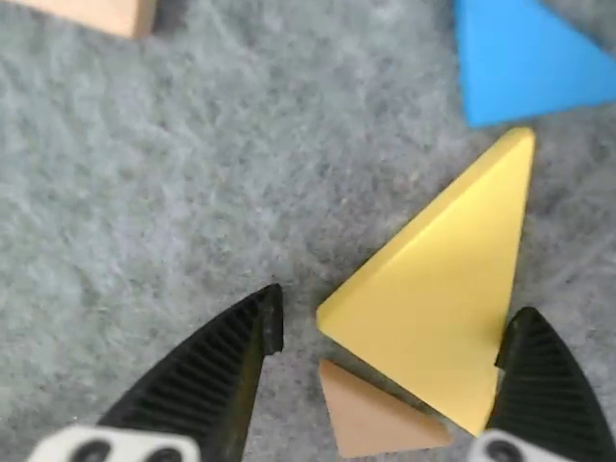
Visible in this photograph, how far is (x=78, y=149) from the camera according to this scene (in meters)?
0.105

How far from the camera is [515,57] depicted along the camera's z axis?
8.6cm

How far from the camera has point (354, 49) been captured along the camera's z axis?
0.093 metres

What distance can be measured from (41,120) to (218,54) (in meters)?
0.045

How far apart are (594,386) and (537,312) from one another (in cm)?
4.6

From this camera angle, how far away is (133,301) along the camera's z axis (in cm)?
12.3

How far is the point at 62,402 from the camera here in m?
0.138

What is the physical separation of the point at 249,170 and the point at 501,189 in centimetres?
5.9

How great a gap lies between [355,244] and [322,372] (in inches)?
1.63

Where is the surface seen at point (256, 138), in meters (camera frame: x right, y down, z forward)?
(-0.015, -0.022, 0.102)

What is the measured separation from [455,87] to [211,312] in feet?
0.283

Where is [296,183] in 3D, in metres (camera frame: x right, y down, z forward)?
(-0.005, -0.012, 0.107)

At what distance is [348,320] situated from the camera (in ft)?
0.371

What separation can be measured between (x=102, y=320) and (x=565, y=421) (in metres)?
0.118

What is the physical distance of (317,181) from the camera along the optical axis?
0.106 meters

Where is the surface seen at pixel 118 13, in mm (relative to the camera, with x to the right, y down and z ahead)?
(-38, -41, 83)

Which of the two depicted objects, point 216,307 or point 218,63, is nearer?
point 218,63

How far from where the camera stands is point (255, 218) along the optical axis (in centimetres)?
11.1

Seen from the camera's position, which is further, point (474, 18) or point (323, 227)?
point (323, 227)

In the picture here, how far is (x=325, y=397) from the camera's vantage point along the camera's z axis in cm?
13.0

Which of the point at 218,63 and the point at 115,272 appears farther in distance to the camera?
the point at 115,272

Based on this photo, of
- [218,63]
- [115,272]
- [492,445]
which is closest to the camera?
[492,445]

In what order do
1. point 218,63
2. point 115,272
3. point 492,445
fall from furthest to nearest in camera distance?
point 115,272 > point 218,63 > point 492,445
